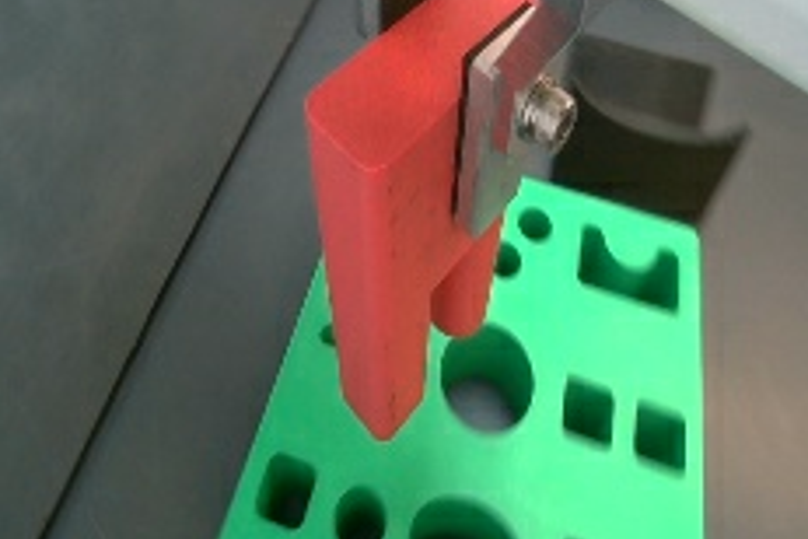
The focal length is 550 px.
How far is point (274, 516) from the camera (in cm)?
30.3
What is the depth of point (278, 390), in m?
0.301
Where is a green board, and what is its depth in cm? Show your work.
Position in the image: (582, 516)
Endpoints: (253, 448), (701, 448)
Size in pixels = 701 - 253 = 448 px
Real size ~ 23.7 cm
Distance = focal length * real size / size in pixels = 550 * 23.7 / 448 = 29.1 cm
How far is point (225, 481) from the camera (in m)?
0.328
